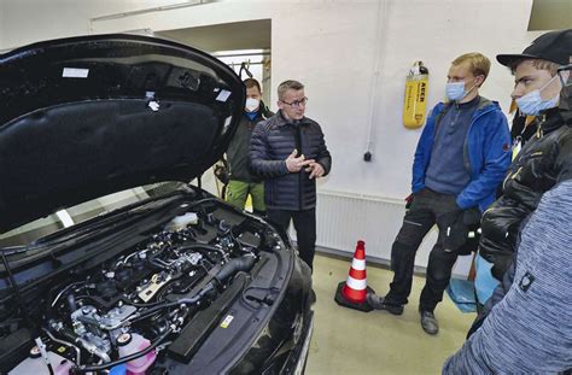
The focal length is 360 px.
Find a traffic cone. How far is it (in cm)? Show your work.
Location: (355, 283)
Opposite edges: (351, 308), (361, 241)
Size in the image = √((361 - 351)² + (308 - 241)²) = 68 px
Physical size ≈ 46.0 cm
Distance = focal length × physical size / size in the image = 360 × 46.0 / 68 = 243.5 cm
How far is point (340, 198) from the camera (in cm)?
293.0
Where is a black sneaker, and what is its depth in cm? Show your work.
Location: (383, 305)
Opposite edges: (366, 297), (402, 312)
Size in the image = √((402 - 366)² + (312 - 297)²) = 39 px
Physical size ≈ 26.7 cm
Distance = focal length × physical size / size in the image = 360 × 26.7 / 39 = 246.5 cm
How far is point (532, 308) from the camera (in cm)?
82.2
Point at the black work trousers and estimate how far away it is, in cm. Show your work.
Location: (438, 255)
Opposite edges: (406, 303), (442, 194)
Size in the image = √((442 - 406)² + (303 - 194)²) = 115 px
Physical size ≈ 70.7 cm
Distance = focal length × physical size / size in the image = 360 × 70.7 / 115 = 221.3 cm
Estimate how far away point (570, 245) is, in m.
0.792
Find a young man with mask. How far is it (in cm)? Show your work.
Location: (449, 186)
Opposite edges: (398, 314), (485, 58)
Size in the image = √((485 - 398)² + (314 - 58)²) = 270 px
Physical size ≈ 157.5 cm
Distance = focal length × physical size / size in the image = 360 × 157.5 / 270 = 210.0 cm
